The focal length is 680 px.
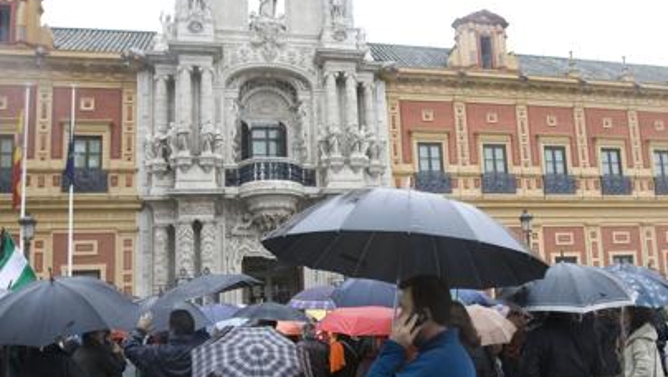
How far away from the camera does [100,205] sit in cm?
1992

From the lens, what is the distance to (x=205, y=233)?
19501 mm

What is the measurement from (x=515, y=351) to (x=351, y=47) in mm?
14308

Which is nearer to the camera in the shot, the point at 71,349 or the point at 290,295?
the point at 71,349

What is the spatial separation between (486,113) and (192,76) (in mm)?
9794

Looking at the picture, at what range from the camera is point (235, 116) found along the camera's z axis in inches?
825

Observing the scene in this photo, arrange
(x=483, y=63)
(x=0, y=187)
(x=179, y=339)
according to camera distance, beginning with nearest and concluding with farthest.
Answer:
(x=179, y=339) → (x=0, y=187) → (x=483, y=63)

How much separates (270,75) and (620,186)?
12883mm

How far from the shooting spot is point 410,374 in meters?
2.88

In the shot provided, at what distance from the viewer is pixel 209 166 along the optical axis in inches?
780

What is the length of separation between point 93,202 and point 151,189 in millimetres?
1607

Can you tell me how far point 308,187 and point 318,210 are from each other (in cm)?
1653

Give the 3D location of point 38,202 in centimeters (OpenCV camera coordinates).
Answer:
(-812, 38, 1948)

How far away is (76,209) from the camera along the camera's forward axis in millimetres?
19776

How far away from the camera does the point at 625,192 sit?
936 inches

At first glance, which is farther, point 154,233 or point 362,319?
point 154,233

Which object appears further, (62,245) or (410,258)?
(62,245)

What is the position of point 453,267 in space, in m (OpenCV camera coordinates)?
(0.70, 0.46, 3.94)

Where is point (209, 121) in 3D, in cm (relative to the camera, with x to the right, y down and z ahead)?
(-361, -195, 2016)

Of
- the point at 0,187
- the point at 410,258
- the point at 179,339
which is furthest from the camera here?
the point at 0,187

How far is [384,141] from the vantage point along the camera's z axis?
21.8m

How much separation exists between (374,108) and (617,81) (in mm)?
9289

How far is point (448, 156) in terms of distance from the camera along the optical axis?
2257cm
